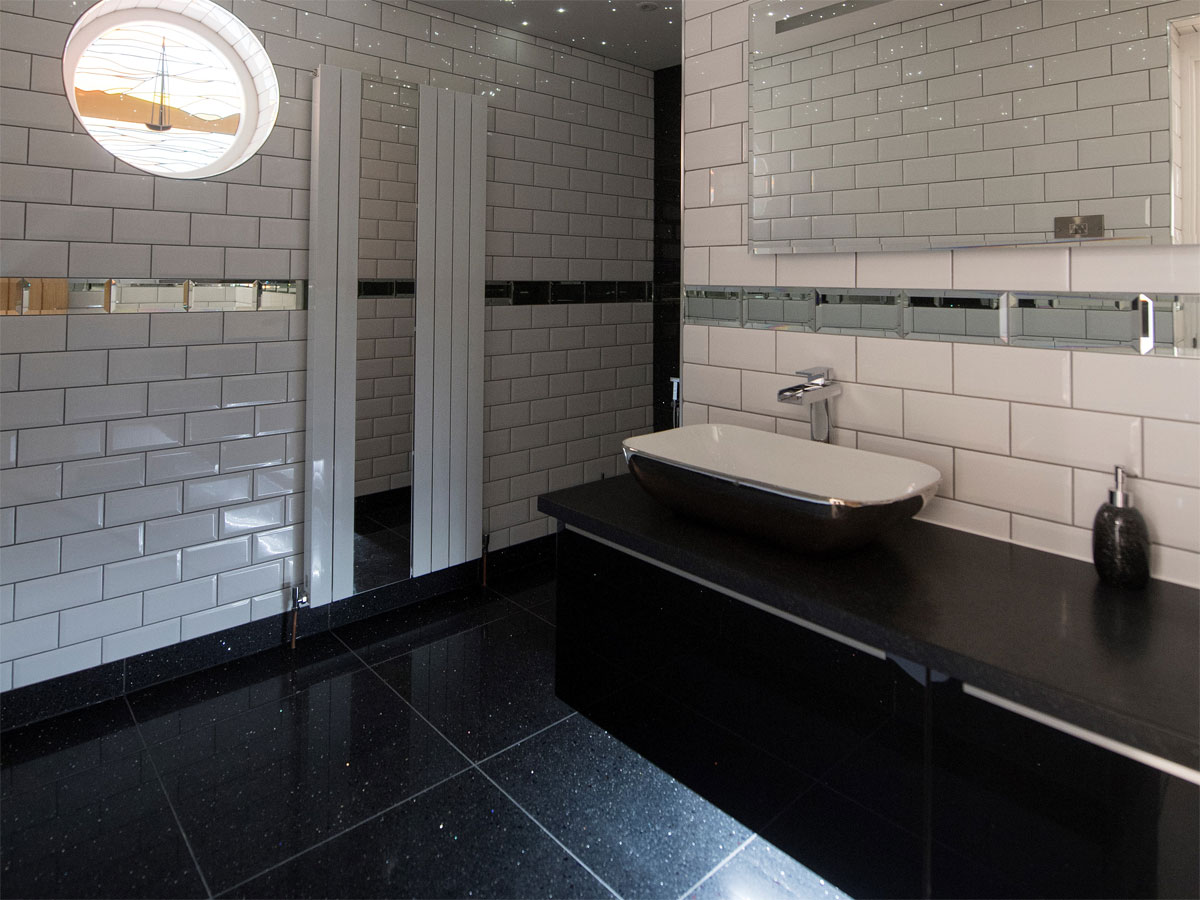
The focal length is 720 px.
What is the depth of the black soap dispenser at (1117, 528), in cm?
134.6
